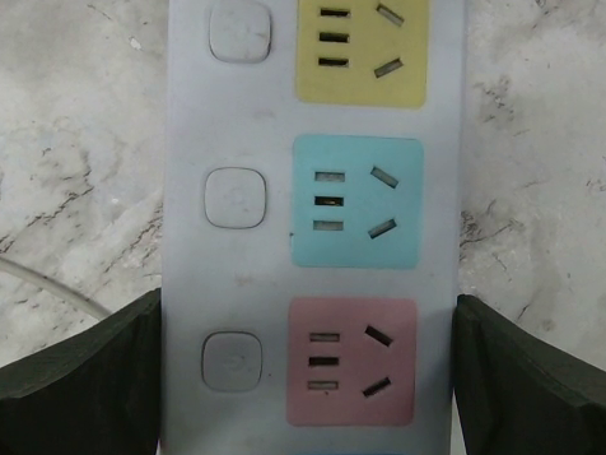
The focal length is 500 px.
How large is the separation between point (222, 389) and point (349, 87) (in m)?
0.083

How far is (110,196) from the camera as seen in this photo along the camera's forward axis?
0.160 meters

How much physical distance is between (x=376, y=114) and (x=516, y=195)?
6.3 cm

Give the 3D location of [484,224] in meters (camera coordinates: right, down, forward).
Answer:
(0.059, -0.001, 0.160)

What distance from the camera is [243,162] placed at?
127 mm

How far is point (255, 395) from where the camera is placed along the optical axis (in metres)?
0.127

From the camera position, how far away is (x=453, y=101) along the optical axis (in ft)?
0.425

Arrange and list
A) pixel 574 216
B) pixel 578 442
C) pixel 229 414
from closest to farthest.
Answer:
pixel 578 442 < pixel 229 414 < pixel 574 216

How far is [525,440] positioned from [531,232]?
0.289 feet

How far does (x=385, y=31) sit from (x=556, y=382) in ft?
0.304

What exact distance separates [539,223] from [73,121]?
15.2cm

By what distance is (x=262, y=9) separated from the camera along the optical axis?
0.419 feet

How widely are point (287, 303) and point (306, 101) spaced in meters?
0.052

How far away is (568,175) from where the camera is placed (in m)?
0.160

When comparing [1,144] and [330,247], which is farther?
[1,144]

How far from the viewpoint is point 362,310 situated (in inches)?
5.03

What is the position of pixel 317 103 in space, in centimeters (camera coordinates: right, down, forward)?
(0.4, -3.1, 12.8)

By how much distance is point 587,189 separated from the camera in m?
0.160

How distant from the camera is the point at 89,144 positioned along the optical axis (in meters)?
0.160

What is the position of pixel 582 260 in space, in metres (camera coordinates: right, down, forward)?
(0.093, 0.011, 0.160)

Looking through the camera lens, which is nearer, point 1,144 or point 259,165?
point 259,165

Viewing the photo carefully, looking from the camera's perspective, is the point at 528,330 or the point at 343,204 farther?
the point at 528,330

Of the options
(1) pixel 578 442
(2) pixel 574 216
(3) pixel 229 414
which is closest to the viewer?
(1) pixel 578 442
